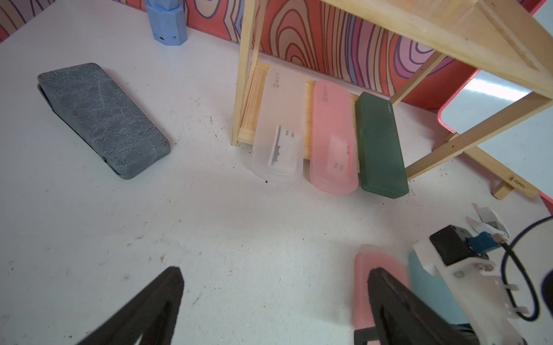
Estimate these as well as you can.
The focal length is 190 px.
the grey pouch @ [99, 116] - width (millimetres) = 75
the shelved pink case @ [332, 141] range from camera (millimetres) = 317
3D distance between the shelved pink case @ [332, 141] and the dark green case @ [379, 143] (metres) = 0.087
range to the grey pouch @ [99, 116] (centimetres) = 23.8
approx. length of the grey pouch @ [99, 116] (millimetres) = 164
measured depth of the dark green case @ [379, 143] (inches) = 13.1
